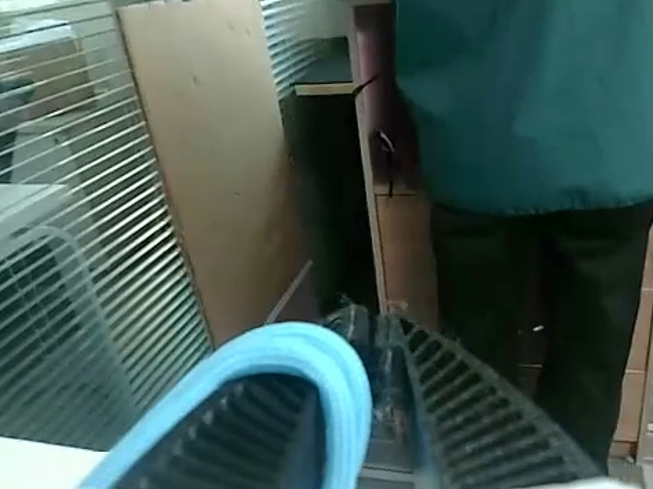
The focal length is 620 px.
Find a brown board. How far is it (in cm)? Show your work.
Position in the image: (196, 51)
Opposite edges: (186, 0), (268, 312)
Apparent size = sqrt((268 - 186)^2 + (312 - 0)^2) = 323 px
Actual size ≈ 65.1 cm
Distance from the camera = focal length * actual size / apparent size = 620 * 65.1 / 323 = 125.0 cm
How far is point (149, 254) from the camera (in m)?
1.006
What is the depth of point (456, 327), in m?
0.964
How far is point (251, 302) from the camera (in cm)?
130.3
